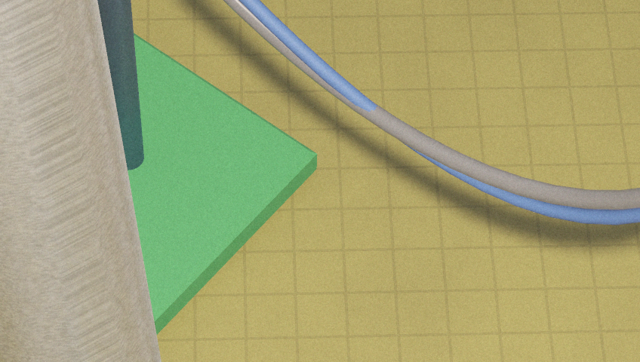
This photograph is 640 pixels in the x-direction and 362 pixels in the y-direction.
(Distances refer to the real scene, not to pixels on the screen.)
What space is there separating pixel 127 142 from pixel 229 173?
0.044 m

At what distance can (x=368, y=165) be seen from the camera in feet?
2.787

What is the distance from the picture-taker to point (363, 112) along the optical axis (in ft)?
2.237

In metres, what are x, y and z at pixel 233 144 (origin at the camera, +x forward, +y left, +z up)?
(0.836, 0.035, 0.015)

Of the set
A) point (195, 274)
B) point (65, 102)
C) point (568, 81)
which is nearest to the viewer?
point (65, 102)

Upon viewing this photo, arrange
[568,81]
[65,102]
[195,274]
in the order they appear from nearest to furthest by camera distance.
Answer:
1. [65,102]
2. [195,274]
3. [568,81]

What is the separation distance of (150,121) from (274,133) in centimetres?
5.0

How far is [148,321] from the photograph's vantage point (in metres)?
0.487

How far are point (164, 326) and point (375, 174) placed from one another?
0.111 metres

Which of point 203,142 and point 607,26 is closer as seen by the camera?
point 203,142

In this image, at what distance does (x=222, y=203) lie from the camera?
0.820 m

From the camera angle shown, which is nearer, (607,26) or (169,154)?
(169,154)

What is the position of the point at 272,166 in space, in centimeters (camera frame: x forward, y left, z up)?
(83.0, 1.9, 0.6)

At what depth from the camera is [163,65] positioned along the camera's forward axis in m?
0.857

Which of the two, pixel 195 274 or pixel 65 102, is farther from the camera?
pixel 195 274

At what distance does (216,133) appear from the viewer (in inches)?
33.01

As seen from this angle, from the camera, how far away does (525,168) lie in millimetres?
850

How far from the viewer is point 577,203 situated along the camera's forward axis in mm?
635

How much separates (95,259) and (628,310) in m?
0.408

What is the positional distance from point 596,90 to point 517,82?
0.033 m

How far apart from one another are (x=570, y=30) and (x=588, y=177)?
7.6cm

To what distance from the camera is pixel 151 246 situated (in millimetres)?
808

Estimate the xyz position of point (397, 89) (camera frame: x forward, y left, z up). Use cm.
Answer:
(87.1, -3.2, 3.8)
